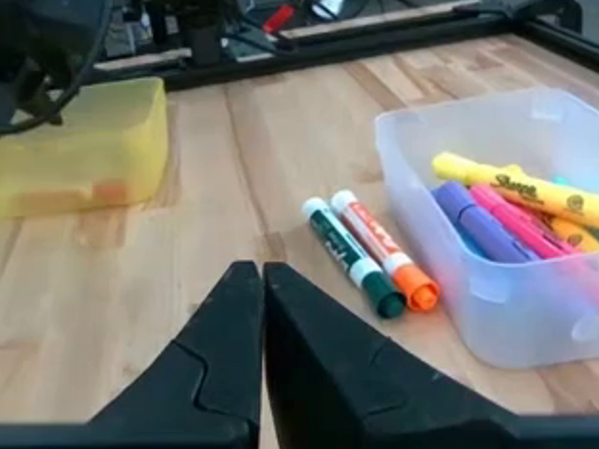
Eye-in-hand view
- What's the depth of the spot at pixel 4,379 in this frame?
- ~0.327 m
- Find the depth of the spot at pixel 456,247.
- ~0.299 m
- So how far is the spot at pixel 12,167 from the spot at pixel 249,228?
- ~0.192 m
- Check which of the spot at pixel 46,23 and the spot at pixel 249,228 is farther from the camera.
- The spot at pixel 249,228
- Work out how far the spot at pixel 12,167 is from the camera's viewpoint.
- ~0.457 m
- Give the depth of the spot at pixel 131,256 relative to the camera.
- ~0.426 m
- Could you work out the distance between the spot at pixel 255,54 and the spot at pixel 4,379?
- ~0.538 m
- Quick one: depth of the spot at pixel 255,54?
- ~0.764 m
